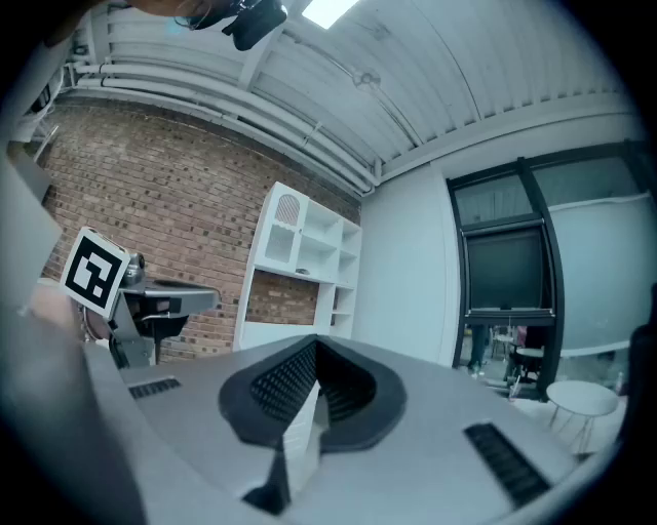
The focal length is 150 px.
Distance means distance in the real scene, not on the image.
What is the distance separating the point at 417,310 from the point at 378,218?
3.765ft

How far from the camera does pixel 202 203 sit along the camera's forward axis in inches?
37.94

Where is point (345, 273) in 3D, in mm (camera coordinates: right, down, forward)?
(236, 123, 1599)

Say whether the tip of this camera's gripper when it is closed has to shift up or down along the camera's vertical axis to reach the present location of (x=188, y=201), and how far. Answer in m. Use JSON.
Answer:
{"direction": "up", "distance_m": 0.504}

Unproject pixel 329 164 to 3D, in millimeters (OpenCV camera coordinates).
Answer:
(66, -1023, 1469)

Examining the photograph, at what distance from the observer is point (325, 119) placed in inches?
50.31

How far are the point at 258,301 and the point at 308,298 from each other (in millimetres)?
484

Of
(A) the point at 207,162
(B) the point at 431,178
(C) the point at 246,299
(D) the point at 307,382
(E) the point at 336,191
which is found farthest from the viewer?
(E) the point at 336,191

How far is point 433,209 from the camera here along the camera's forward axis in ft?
4.181

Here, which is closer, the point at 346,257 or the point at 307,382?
the point at 307,382

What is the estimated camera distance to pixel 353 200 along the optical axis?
2016 mm

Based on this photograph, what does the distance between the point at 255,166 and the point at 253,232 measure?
638 millimetres

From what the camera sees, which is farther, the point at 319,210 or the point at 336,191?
the point at 336,191

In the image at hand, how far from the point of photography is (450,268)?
1066mm

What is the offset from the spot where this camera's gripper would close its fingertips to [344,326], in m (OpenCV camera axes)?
(0.217, 0.582, 1.323)

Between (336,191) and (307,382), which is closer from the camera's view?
(307,382)

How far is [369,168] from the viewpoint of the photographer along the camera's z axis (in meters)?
1.822

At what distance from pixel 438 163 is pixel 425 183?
0.278m

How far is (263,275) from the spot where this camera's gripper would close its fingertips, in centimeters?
122.3

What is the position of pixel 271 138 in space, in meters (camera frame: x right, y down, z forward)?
(-0.485, -1.166, 1.200)

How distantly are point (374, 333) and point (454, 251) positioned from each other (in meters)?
1.097

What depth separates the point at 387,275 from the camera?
1543mm

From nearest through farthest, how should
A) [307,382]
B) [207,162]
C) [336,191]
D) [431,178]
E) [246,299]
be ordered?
[307,382] < [246,299] < [207,162] < [431,178] < [336,191]

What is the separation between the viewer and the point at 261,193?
1.254 meters

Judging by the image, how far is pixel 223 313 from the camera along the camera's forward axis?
100.3 centimetres

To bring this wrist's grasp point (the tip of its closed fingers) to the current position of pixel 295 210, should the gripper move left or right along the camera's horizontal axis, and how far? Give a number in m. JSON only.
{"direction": "left", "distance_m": 0.199}

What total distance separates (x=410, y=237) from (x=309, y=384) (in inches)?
64.71
